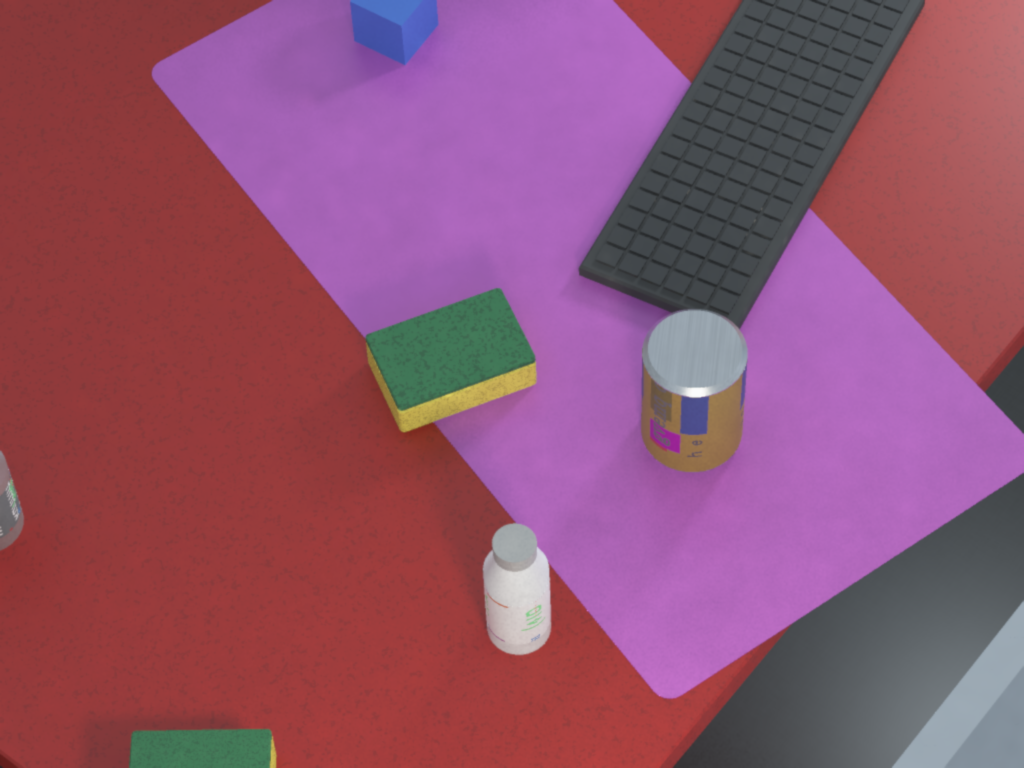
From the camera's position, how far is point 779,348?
2.238 m

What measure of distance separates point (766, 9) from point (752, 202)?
0.627ft

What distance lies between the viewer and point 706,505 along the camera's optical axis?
7.107 feet

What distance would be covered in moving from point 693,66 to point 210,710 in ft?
2.184

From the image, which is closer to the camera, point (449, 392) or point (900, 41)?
point (449, 392)

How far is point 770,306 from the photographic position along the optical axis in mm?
2259

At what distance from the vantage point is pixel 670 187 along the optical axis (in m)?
2.301

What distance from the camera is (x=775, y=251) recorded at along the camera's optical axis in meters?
2.269

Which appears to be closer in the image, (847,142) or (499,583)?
(499,583)

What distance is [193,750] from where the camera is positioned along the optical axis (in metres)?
2.029

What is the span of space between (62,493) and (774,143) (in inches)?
23.94

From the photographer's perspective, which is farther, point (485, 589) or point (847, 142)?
point (847, 142)

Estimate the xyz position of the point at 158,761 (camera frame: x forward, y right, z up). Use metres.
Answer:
(2.026, -0.238, -0.254)

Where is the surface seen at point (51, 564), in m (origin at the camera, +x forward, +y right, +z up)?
(2.156, -0.330, -0.129)

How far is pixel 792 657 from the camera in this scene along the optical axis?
299.3 centimetres

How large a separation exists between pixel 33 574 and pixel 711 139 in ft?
2.028

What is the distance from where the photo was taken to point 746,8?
7.872 feet
